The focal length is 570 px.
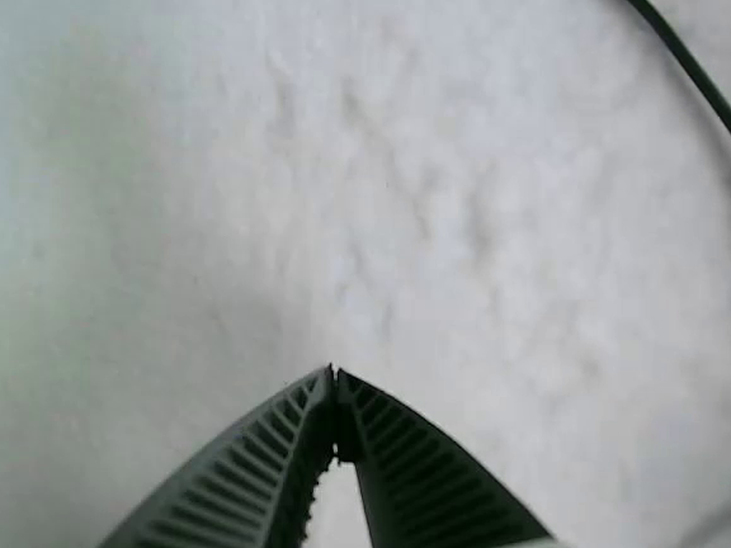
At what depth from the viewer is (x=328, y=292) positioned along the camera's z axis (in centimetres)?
17.2

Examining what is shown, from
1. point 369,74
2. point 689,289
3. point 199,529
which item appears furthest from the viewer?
point 369,74

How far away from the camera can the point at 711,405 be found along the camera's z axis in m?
0.151

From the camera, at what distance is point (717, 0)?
0.515 ft

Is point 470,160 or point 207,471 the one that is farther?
point 470,160

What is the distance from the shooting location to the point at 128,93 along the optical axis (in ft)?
0.624

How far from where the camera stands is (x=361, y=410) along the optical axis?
0.374ft

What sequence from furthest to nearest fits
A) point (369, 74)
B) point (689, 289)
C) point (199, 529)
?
1. point (369, 74)
2. point (689, 289)
3. point (199, 529)

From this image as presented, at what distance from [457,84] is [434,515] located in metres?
0.125

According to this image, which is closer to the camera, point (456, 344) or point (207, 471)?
point (207, 471)

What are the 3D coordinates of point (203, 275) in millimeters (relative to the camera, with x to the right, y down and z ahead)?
(-51, 1, 181)

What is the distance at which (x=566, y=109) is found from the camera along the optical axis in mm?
163

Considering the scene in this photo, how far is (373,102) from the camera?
0.174m

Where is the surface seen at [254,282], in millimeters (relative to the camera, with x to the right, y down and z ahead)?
(-34, 3, 177)

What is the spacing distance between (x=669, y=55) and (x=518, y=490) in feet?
0.421

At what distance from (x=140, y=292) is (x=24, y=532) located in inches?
3.39

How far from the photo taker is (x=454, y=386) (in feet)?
0.536

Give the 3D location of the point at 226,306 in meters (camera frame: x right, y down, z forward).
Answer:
(-0.043, 0.010, 0.178)

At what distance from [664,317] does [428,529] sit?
0.339 feet

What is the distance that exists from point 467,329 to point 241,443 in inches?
3.23

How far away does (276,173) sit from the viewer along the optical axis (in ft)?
0.585

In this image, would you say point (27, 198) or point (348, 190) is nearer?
point (348, 190)
